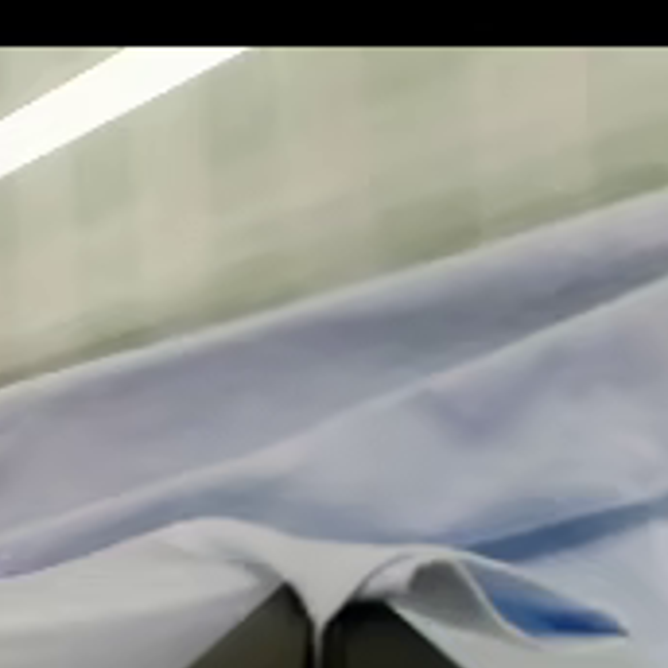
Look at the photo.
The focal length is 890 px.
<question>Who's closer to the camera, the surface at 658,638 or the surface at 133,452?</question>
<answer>surface at 658,638</answer>
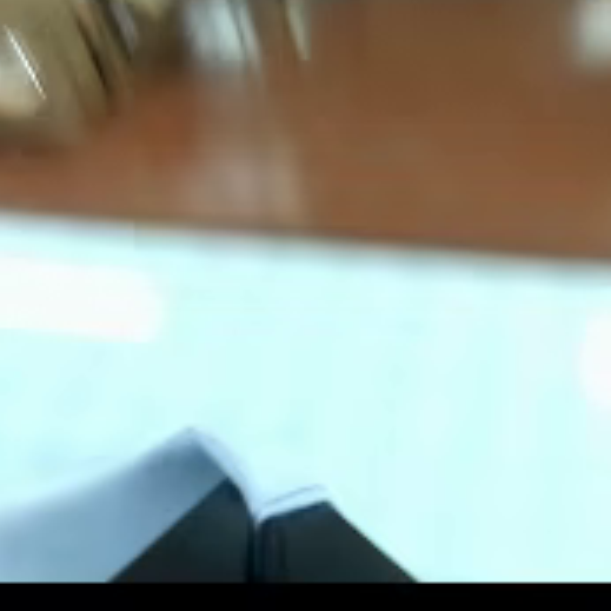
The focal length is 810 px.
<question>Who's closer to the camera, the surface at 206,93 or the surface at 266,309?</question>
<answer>surface at 266,309</answer>
